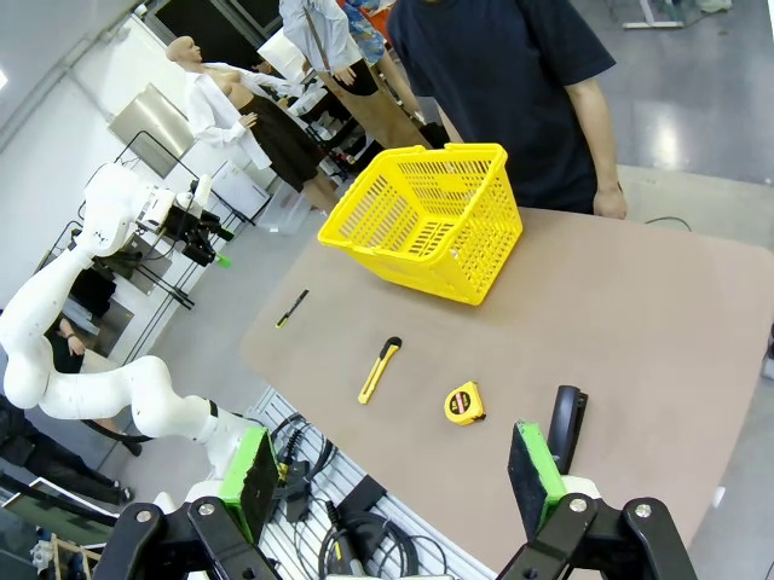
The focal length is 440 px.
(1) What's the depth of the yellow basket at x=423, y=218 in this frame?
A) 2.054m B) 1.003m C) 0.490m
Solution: B)
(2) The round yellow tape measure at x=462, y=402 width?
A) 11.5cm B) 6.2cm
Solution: B)
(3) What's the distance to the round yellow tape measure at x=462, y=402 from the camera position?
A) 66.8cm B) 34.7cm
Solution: A)
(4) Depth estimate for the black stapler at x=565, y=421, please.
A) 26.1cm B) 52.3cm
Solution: B)
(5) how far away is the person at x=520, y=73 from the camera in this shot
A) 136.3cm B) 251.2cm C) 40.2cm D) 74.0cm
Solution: D)
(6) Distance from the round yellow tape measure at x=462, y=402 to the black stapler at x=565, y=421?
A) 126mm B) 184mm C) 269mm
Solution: B)
